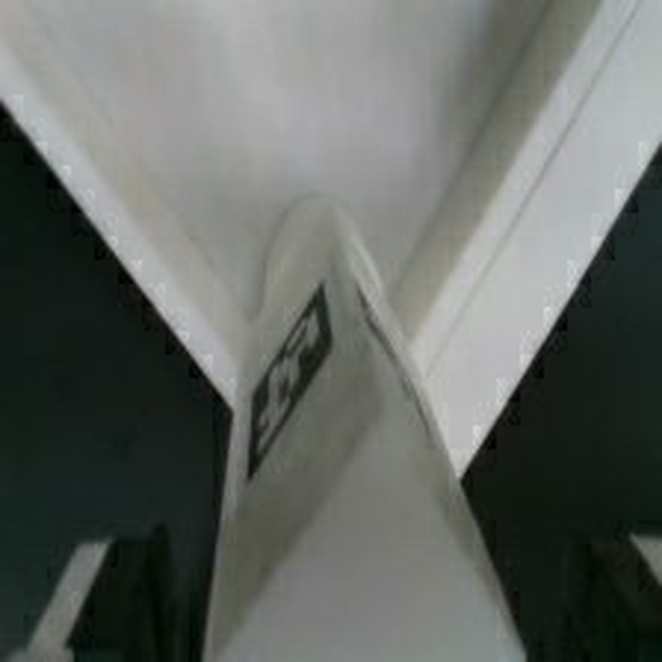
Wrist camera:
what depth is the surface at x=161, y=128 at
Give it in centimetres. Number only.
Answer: 13.6
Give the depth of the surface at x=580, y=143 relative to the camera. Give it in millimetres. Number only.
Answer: 121
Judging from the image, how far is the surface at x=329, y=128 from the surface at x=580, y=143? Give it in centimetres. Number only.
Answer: 6.8
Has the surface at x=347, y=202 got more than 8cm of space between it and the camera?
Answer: yep
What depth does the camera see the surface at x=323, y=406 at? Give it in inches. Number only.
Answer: 2.6
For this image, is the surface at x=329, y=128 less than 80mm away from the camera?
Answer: nope
